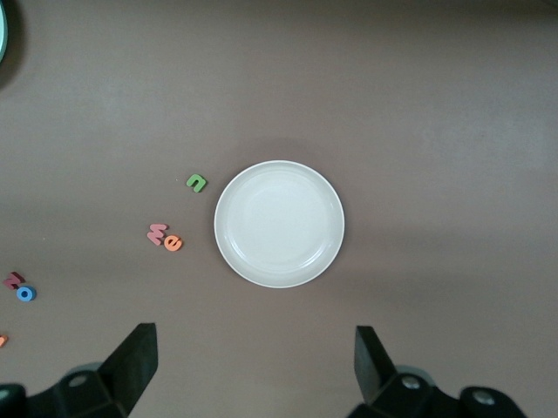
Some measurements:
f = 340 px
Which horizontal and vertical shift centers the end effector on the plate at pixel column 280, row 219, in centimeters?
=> right by 1.3; up by 0.2
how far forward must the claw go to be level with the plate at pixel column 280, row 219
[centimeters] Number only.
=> 37.0
